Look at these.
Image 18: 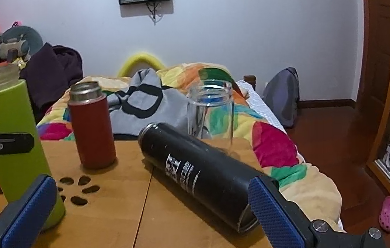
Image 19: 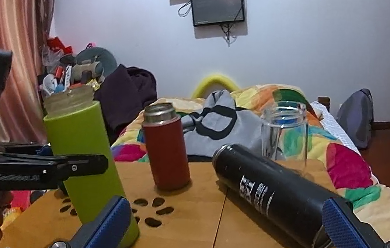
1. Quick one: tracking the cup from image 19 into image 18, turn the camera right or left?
left
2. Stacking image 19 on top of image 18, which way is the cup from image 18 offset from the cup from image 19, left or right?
left
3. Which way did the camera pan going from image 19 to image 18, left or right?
right
